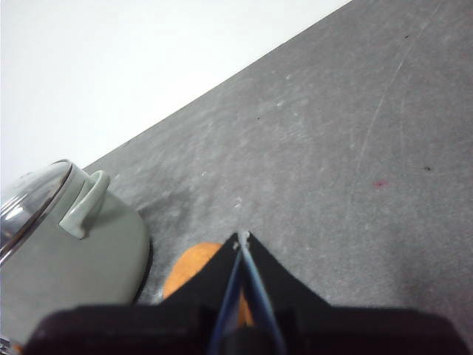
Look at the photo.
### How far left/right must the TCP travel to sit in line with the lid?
left: 10.6 inches

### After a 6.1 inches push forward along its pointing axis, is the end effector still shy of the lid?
yes

